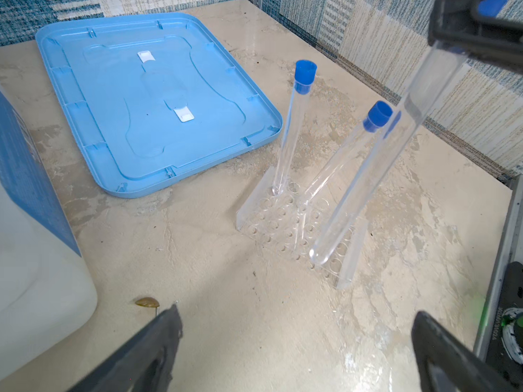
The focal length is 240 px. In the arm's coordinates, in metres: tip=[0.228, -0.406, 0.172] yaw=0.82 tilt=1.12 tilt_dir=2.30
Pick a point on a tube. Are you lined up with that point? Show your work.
Tube: at (442, 63)
Where the gripper would land if lowered vertically: (259, 357)
Error right in the picture ≈ 0.055 m
Error up in the picture ≈ 0.091 m
Picture right, in the arm's axes = (cos(yaw), sin(yaw)) = (cos(0.82), sin(0.82)) = (0.682, 0.731)
Picture up, in the arm's axes = (-sin(yaw), cos(yaw)) = (-0.731, 0.682)
Move = error right × picture right + error up × picture up = 0.055 × (0.682, 0.731) + 0.091 × (-0.731, 0.682) = (-0.029, 0.102) m
New position = tip + move = (0.228, -0.406) + (-0.029, 0.102) = (0.199, -0.304) m
Distance to move = √((-0.029)² + 0.102²) = 0.106 m
Lined up (within 0.02 m)? 0.106 ≥ 0.02, so no
